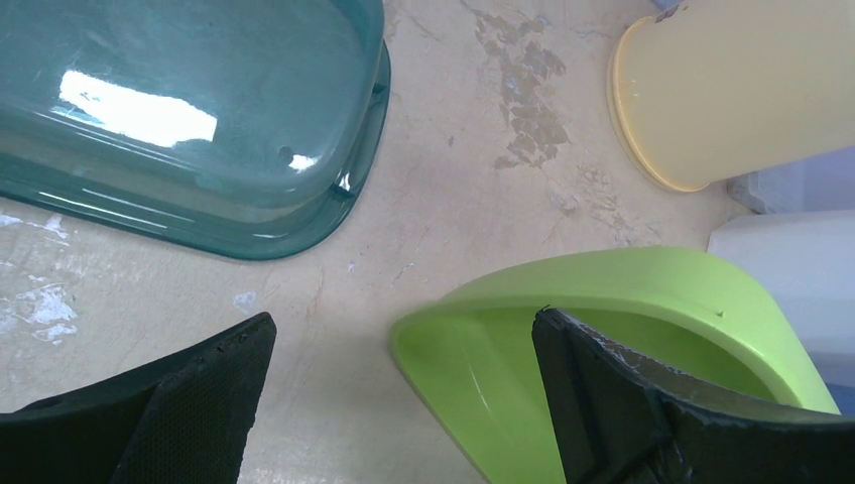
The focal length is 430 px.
(1) What distance along the pointing axis separates the jaws from the container @ x=731, y=90 (m)?
Solution: 0.320 m or so.
(2) Sideways move to line up with the container @ x=731, y=90, please. Answer in m.
Solution: Close to 0.304 m to the right.
